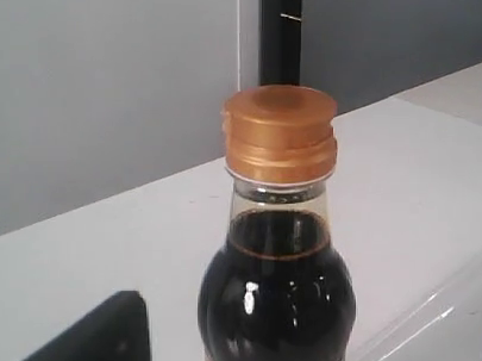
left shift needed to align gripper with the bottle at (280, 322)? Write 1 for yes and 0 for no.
1
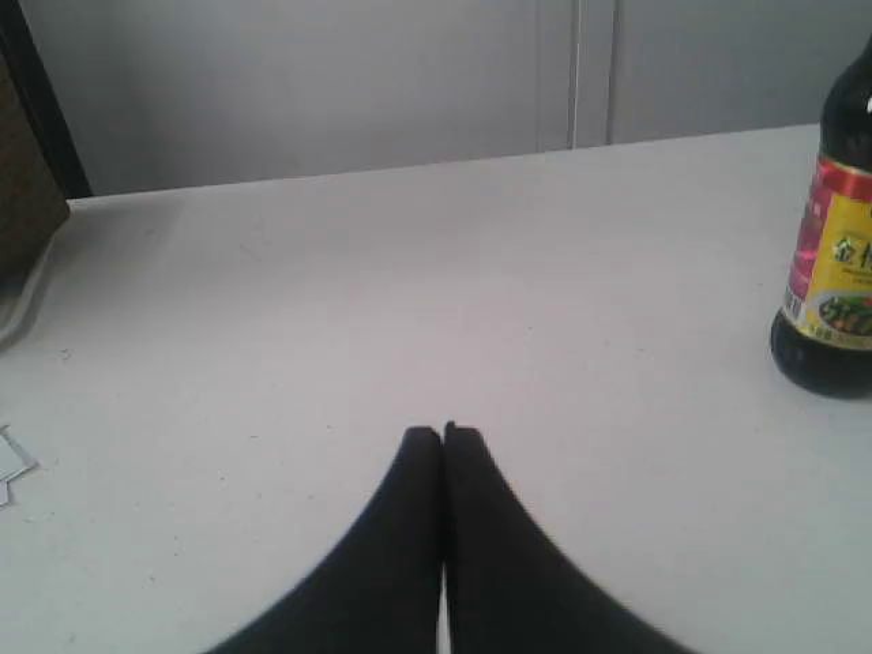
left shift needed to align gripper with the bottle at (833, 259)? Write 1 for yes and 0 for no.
0
